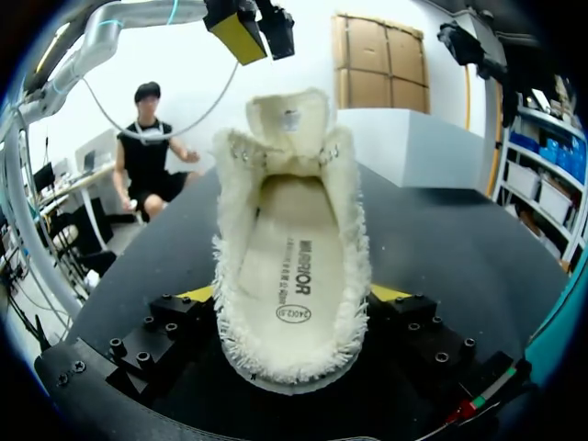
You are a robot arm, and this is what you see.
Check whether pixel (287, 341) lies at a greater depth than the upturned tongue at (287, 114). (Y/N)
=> N.
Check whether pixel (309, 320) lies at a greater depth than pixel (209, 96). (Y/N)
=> N.
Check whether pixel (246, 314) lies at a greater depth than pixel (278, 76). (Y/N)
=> N.
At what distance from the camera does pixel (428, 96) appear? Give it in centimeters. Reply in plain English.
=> 110.1 centimetres or so.
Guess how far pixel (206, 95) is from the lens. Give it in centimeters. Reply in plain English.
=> I'd estimate 117.0 centimetres.
